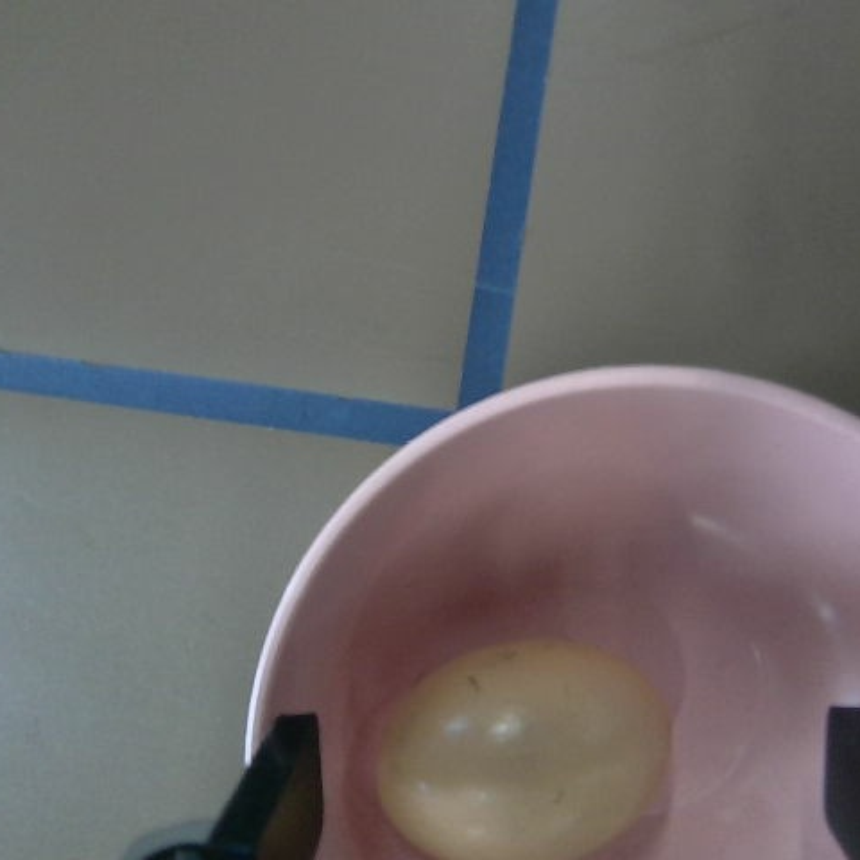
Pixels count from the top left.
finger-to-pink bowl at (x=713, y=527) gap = 2.1 inches
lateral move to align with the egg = Left 0.3 inches
